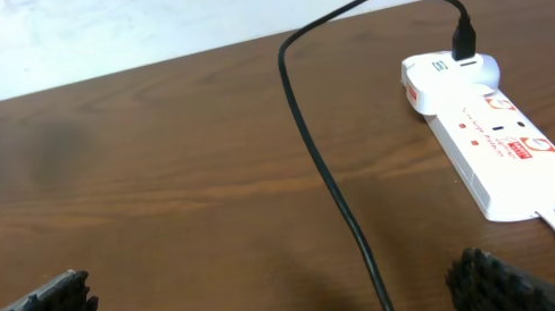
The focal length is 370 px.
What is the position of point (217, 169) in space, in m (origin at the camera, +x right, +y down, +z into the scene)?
(-0.061, 0.014, 0.371)

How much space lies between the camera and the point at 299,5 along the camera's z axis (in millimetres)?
568

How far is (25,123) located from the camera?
553mm

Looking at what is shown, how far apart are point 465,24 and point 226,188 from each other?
0.246 metres

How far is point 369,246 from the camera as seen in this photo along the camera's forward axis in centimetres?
26.5

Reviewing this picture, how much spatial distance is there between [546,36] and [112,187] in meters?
0.503

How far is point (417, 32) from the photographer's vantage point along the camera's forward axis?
0.494 metres

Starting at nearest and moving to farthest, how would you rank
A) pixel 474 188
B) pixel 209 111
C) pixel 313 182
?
pixel 474 188 → pixel 313 182 → pixel 209 111

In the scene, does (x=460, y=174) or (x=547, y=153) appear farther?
(x=460, y=174)

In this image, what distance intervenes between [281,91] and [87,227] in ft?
0.871

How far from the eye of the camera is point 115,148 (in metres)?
0.443

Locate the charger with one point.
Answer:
(348,220)

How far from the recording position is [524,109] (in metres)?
0.343

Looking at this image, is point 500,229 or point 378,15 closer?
point 500,229

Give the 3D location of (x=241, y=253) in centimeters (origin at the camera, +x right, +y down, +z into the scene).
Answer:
(-2.8, 7.7, 28.7)

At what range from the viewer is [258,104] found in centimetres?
44.6

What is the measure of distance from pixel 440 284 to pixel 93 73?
61.3cm

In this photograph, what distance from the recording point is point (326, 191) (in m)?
0.318
